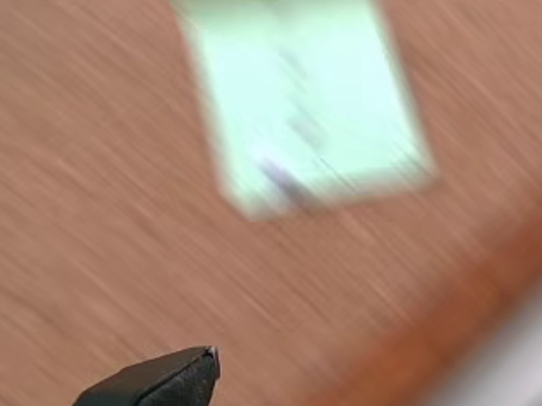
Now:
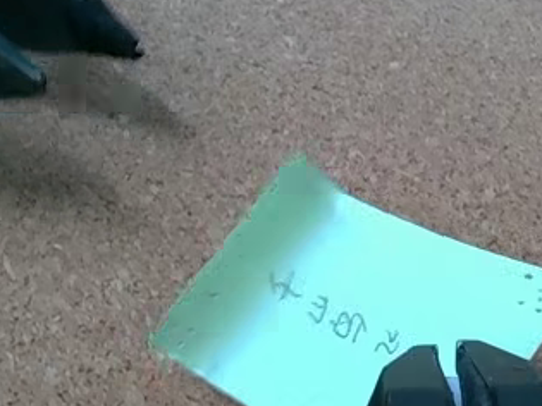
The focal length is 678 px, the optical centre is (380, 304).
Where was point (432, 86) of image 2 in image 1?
out of view
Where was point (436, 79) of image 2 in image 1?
out of view
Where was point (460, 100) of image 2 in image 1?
out of view
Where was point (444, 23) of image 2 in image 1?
out of view
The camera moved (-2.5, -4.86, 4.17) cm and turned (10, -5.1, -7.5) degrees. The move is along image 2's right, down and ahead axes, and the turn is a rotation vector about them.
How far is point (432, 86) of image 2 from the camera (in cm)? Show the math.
Match in image 1: out of view, so can't triangulate
Estimated depth ≈ 21.3 cm
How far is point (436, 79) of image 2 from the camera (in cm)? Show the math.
Match in image 1: out of view, so can't triangulate
Estimated depth ≈ 21.5 cm
